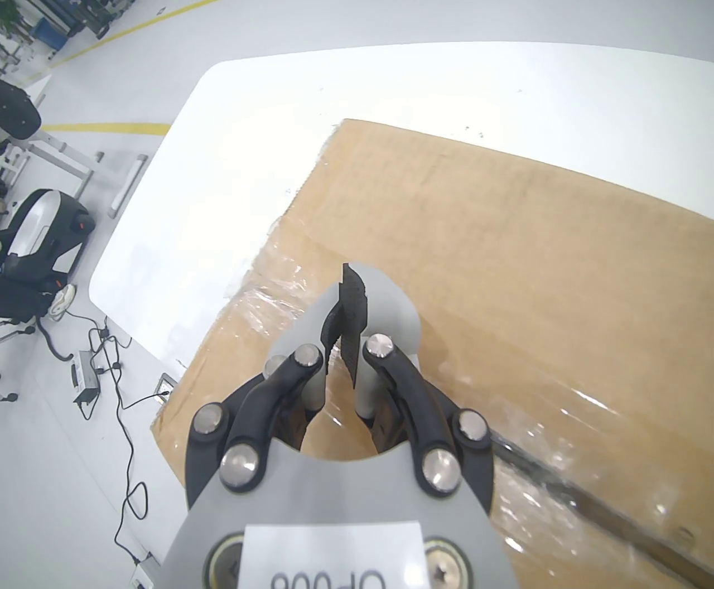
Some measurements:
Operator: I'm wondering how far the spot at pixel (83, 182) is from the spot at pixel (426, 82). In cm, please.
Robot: 270.9 cm
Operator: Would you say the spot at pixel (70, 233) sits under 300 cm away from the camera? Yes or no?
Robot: yes
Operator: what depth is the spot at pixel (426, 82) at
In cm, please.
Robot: 36.2 cm
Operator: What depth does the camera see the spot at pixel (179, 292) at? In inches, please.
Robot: 16.6 in
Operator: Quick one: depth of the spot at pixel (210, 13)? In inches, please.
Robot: 82.7 in
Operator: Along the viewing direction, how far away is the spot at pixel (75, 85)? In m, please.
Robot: 2.836 m
